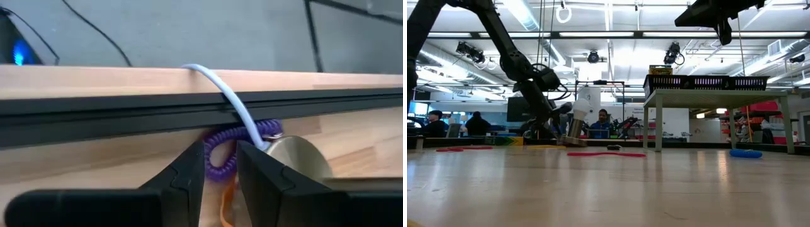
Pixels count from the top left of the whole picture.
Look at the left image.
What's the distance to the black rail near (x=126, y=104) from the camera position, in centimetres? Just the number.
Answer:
10.4
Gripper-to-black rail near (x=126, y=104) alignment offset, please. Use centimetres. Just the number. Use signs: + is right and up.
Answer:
(-4.9, 2.5)
